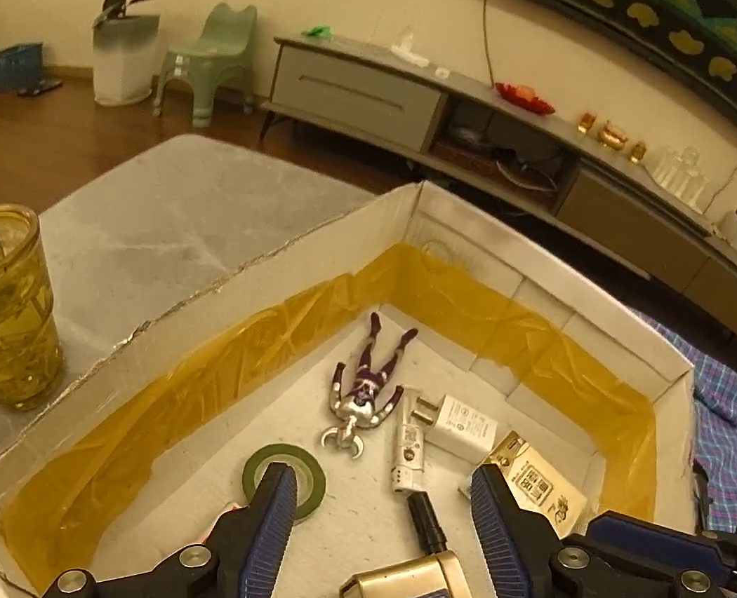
Guess how far the point at (601, 241) is from the lens.
Options: 136cm | 83cm | 222cm
=> 136cm
Taking depth into account, what's the distance between the point at (268, 49) and the point at (563, 393)?
Options: 89cm | 194cm
=> 194cm
Estimate the camera's range to the point at (563, 393).
Options: 29cm | 42cm
=> 29cm
